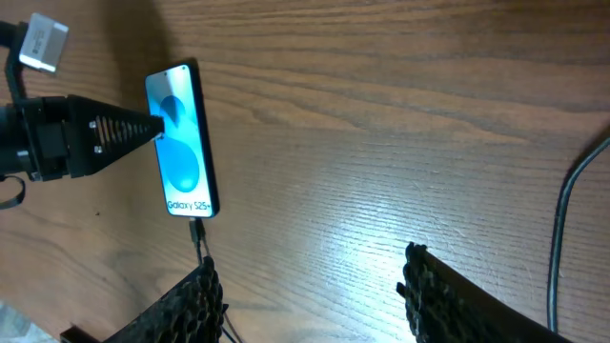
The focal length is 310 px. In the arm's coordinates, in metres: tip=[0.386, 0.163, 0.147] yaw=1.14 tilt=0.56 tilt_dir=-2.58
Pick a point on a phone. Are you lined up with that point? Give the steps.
Phone: pixel (174, 94)
Going straight down, the gripper lands at: (400, 193)
Error right in the image ≈ -0.222 m
Error up in the image ≈ 0.082 m
Image right, in the arm's axes = (cos(yaw), sin(yaw)) = (cos(1.14), sin(1.14)) = (0.418, 0.909)
Image up, in the arm's axes = (-sin(yaw), cos(yaw)) = (-0.909, 0.418)
Move = error right × image right + error up × image up = -0.222 × (0.418, 0.909) + 0.082 × (-0.909, 0.418) = (-0.167, -0.168) m
Goal = tip + move = (0.386, 0.163) + (-0.167, -0.168) = (0.219, -0.005) m
Distance to move = √((-0.167)² + (-0.168)²) = 0.237 m
Lined up (within 0.02 m)? 0.237 ≥ 0.02, so no
